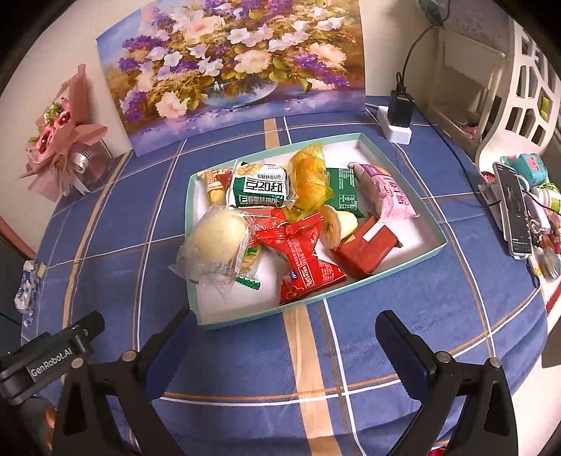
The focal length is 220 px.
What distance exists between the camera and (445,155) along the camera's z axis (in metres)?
0.32

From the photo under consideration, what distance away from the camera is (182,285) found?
9.66 inches

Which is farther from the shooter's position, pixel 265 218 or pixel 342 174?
pixel 342 174

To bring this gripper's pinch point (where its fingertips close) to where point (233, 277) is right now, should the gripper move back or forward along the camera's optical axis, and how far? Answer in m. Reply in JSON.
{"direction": "forward", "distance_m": 0.063}

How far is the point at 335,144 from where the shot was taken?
0.32 m

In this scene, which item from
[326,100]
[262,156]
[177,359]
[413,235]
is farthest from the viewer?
[326,100]

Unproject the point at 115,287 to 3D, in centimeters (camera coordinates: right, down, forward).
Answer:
(-26.0, 6.2, 25.4)

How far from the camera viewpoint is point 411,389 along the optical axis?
61mm

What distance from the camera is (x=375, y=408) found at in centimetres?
15.2

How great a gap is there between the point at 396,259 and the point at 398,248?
1.5cm

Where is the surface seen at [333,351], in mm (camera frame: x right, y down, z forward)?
(49, 102, 189)

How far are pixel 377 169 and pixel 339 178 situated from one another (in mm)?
54

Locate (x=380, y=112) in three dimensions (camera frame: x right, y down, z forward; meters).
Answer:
(0.207, -0.287, 0.359)

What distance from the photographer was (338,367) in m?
0.18

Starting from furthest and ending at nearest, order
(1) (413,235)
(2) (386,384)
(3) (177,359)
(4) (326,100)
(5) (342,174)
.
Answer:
(4) (326,100) → (5) (342,174) → (1) (413,235) → (2) (386,384) → (3) (177,359)

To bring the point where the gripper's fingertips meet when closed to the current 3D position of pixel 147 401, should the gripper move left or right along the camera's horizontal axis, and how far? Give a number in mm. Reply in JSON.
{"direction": "left", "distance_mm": 42}

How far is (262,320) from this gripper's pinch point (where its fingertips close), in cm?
9.7

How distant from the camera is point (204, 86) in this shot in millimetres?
345

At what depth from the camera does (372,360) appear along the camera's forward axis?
0.585 feet

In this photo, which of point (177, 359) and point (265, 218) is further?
point (265, 218)

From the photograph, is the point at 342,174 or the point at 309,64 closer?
the point at 342,174

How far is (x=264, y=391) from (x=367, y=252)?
0.574 ft

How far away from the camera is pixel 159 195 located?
339 millimetres

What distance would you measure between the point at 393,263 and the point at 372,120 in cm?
34.5

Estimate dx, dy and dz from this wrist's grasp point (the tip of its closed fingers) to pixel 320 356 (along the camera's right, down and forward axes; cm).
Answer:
(3.4, 7.0, 6.0)

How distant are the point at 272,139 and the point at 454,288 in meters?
0.39

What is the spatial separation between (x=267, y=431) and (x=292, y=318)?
125mm
